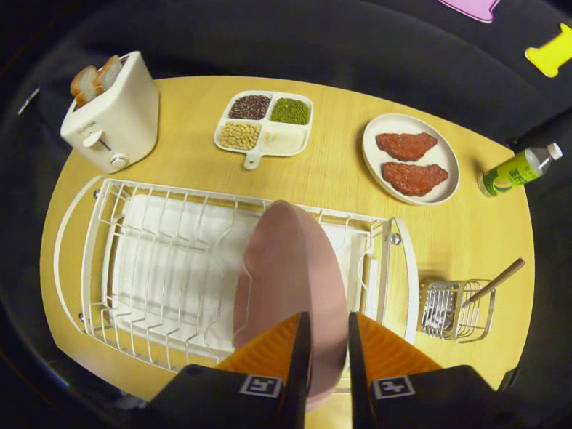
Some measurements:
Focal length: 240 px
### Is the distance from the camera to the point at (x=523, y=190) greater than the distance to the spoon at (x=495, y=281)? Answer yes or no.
Yes.

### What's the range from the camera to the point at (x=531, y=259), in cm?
Close to 32.8 cm.

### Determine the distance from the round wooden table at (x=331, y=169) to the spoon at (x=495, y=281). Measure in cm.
They're about 30.8 cm apart.

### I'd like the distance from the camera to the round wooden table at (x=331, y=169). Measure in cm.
About 36.5 cm.

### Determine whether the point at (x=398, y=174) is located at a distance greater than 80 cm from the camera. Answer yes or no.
No.

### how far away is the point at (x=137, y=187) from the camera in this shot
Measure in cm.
Approximately 30.8 cm.

